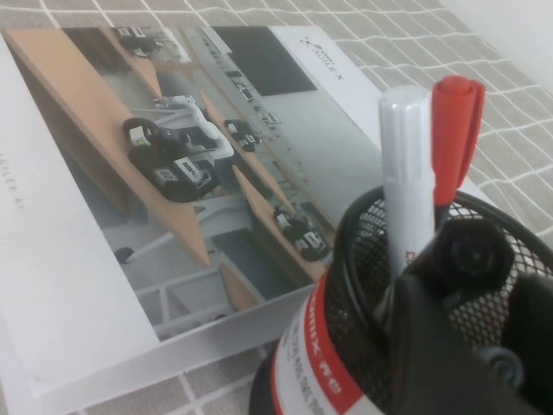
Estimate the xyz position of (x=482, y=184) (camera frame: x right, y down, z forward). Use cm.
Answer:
(15.6, -2.1, 38.5)

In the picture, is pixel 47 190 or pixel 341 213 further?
pixel 341 213

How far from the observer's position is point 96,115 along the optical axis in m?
0.274

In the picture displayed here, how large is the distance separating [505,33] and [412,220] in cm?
54.7

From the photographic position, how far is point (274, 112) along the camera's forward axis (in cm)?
32.9

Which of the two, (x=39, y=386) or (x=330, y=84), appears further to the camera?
(x=330, y=84)

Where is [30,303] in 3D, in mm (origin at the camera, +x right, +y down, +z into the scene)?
(-89, 34, 197)

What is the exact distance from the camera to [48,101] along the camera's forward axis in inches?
10.63

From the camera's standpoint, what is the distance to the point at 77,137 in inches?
10.23

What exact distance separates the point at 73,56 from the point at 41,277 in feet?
0.492

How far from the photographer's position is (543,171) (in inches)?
17.06

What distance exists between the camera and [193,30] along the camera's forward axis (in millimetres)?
360

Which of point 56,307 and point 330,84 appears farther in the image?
point 330,84

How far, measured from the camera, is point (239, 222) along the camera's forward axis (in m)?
0.256

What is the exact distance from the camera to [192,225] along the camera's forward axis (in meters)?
0.245

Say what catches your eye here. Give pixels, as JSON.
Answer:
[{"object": "black wire-mesh pen holder", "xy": [363, 251]}, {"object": "black-capped pen", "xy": [467, 251]}]

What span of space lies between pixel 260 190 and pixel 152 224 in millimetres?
64

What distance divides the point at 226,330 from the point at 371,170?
15.1 centimetres
